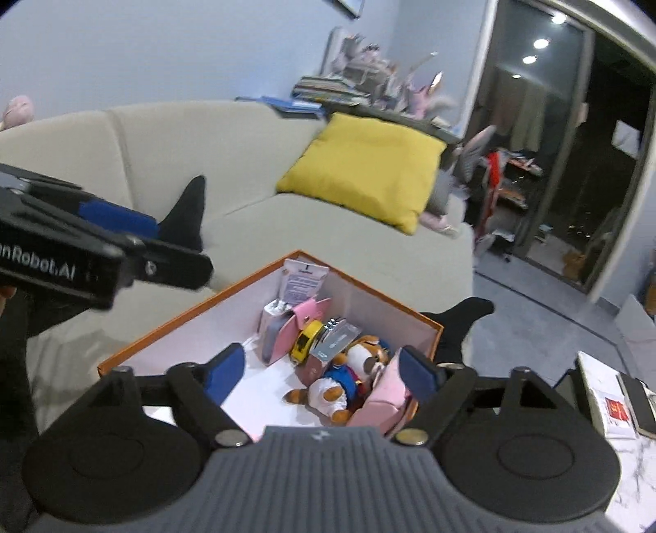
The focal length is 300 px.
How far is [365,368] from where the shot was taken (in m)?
0.34

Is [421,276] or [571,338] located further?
[571,338]

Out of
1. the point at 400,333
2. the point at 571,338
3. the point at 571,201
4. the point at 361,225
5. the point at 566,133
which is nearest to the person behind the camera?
the point at 400,333

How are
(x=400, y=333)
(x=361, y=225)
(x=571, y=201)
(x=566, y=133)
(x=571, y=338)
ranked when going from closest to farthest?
(x=400, y=333), (x=361, y=225), (x=571, y=338), (x=566, y=133), (x=571, y=201)

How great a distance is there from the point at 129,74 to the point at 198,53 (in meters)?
0.25

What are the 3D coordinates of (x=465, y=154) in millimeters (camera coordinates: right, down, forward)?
(699, -602, 1311)

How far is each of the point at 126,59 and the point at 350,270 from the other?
2.651 ft

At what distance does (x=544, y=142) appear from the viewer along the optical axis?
1924 mm

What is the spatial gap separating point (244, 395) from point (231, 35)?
41.66 inches

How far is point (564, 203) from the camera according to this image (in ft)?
7.33

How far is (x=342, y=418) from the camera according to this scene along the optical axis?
320 mm

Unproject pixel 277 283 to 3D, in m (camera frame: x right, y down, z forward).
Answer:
(-0.062, 0.009, 0.416)

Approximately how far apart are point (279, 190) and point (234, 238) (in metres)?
0.39

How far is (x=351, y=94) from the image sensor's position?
1.18 meters

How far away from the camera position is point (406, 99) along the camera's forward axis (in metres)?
1.70

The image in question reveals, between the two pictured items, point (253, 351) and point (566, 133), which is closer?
point (253, 351)

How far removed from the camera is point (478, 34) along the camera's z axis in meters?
1.40

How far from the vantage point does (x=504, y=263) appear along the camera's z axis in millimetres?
1967

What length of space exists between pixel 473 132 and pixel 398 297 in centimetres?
205.0

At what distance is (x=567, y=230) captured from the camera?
2531mm

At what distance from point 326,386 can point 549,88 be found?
2678mm

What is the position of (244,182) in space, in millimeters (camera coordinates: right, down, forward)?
(-221, -264, 810)

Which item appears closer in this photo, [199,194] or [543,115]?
[199,194]
